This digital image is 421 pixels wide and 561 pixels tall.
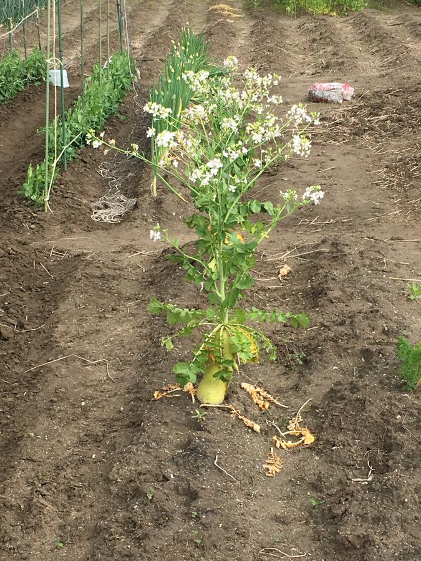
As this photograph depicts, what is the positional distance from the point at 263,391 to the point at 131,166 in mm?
4097

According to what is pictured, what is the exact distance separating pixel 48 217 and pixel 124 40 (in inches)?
278

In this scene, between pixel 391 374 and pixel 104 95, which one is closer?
pixel 391 374

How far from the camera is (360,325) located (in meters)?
4.11

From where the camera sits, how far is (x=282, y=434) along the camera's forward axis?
3504 mm

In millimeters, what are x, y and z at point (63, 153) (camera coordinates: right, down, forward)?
(-1403, -1209, 6770)

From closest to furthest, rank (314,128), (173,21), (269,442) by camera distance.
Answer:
(269,442) → (314,128) → (173,21)

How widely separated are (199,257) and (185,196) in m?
3.32

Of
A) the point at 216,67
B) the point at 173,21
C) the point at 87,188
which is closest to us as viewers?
the point at 87,188

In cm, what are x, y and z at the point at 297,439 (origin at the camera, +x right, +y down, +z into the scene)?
(42, 78, 346)

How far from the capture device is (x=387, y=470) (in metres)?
3.06

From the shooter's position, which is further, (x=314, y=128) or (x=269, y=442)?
(x=314, y=128)

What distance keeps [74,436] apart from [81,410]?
8.4 inches

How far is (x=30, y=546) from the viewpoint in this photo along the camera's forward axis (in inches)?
114

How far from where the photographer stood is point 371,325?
13.5ft

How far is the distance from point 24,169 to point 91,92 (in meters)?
1.79

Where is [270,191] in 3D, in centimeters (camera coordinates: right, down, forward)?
(55, -82, 648)

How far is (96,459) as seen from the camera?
3373 mm

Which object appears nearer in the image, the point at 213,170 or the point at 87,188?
the point at 213,170

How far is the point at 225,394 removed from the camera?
3.57m

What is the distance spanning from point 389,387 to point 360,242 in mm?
1852

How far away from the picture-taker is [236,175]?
3.35 meters

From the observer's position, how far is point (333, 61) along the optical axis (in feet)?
36.8
